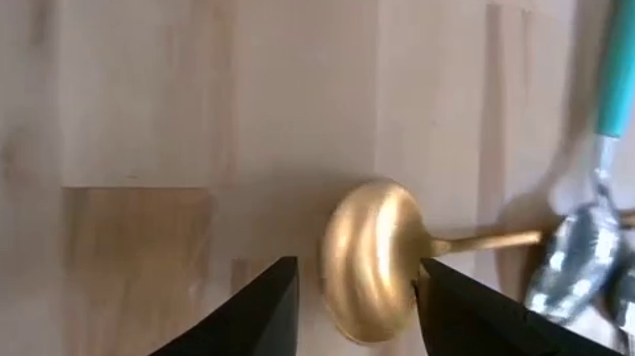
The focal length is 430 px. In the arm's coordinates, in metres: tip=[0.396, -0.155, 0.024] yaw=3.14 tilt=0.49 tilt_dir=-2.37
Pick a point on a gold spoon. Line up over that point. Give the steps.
Gold spoon: pixel (370, 278)
Where the gripper would land: (345, 263)
Offset right in the picture ~ 0.007 m
Offset up in the picture ~ -0.005 m
Picture right, in the arm's axes = (cos(yaw), sin(yaw)) = (cos(3.14), sin(3.14)) = (-1.000, 0.002)
Picture up, in the arm's axes = (-sin(yaw), cos(yaw)) = (-0.002, -1.000)
Move = offset right * picture right + offset up * picture up = 0.007 * (-1.000, 0.002) + (-0.005) * (-0.002, -1.000) = (-0.007, 0.005) m
Goal = tip + move = (0.396, -0.155) + (-0.007, 0.005) = (0.389, -0.150) m
Distance to move = sqrt((-0.007)**2 + 0.005**2) = 0.009 m
Already lined up (within 0.02 m)? 0.009 < 0.02, so yes
